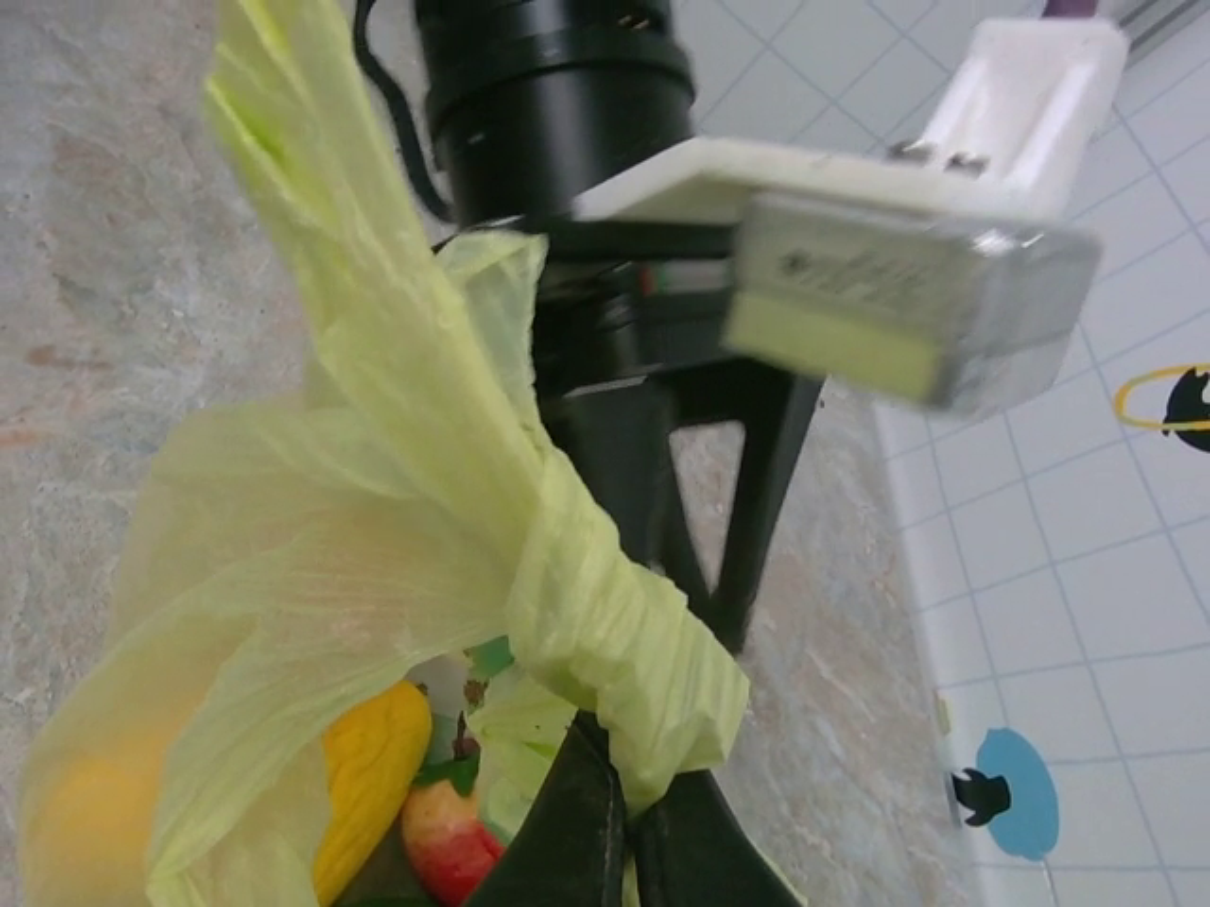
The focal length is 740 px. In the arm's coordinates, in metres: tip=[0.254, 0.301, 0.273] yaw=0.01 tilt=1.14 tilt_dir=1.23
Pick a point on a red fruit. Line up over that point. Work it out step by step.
Red fruit: pixel (450, 849)
Spot straight below the gripper: (628, 724)
Error right in the picture ≈ 0.079 m, ignoring height (the point only appears left of the landing spot because of the viewpoint)
Error up in the picture ≈ 0.003 m
Picture right, in the arm's axes = (cos(yaw), sin(yaw)) = (cos(0.01), sin(0.01)) = (1.000, 0.010)
Picture up, in the arm's axes = (-sin(yaw), cos(yaw)) = (-0.010, 1.000)
Move = error right * picture right + error up * picture up = 0.079 * (1.000, 0.010) + 0.003 * (-0.010, 1.000) = (0.079, 0.004) m
Target = tip + move = (0.254, 0.301) + (0.079, 0.004) = (0.333, 0.305) m
Distance to move = sqrt(0.079^2 + 0.004^2) = 0.079 m
Lined up to begin with (within 0.02 m)? 0.079 >= 0.02, so no
